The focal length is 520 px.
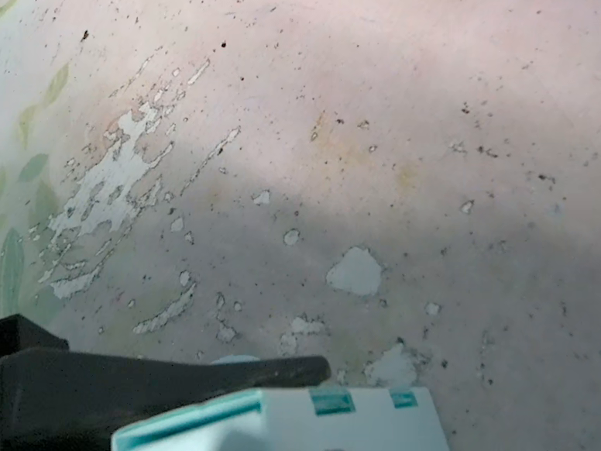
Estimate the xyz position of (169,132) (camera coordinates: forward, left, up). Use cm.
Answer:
(27.0, 7.0, 4.6)

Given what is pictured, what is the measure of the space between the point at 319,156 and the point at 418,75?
0.05m

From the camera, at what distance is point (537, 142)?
0.615ft

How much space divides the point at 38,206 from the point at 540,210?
27.0cm

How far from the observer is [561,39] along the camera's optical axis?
0.19 meters

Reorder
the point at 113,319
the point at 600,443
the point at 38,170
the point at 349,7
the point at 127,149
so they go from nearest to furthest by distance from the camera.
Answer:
1. the point at 600,443
2. the point at 349,7
3. the point at 113,319
4. the point at 127,149
5. the point at 38,170

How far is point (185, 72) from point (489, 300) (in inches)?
7.27

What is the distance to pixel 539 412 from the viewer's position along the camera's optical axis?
0.17 metres

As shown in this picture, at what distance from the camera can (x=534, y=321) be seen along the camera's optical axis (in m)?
0.18

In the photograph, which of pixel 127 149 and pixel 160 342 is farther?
pixel 127 149

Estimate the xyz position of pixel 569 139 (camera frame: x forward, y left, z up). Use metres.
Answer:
(0.183, -0.089, 0.028)

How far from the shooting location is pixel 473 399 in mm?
180

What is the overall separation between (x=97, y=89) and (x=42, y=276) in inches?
4.28

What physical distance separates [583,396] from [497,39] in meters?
0.12

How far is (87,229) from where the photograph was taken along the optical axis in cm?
28.1

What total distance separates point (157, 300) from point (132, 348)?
25 mm

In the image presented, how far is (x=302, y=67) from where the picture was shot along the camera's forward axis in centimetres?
24.0

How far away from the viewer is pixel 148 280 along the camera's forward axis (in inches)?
9.97

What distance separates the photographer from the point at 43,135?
32.2 cm

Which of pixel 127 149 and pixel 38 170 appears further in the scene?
pixel 38 170

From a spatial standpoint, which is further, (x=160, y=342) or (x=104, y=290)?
(x=104, y=290)

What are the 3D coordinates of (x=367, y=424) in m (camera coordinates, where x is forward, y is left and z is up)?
(0.135, -0.016, -0.045)

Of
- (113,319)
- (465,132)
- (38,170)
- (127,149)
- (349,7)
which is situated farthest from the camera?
(38,170)
